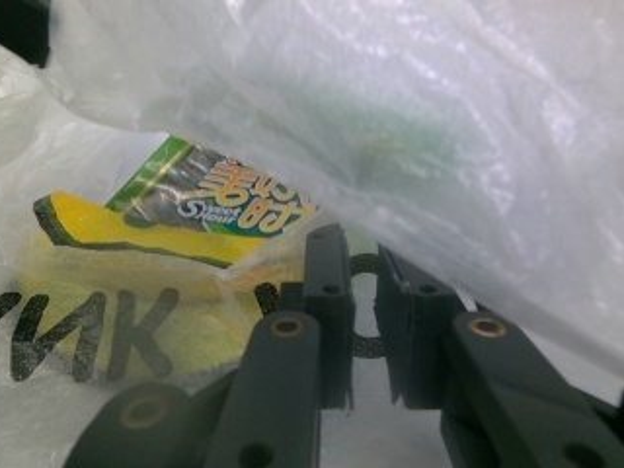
estimated 3D distance, the point at column 273, row 396 to the packet at pixel column 205, row 219 (centimeters) = 11.9
the packet at pixel column 205, row 219 distance from lens (centimeters) = 16.4
the point at column 205, row 322 observed depth (centimeters) = 13.1
